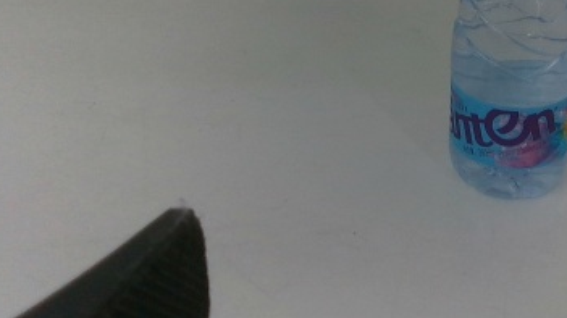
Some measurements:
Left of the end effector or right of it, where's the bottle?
right
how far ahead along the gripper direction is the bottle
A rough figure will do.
about 22cm
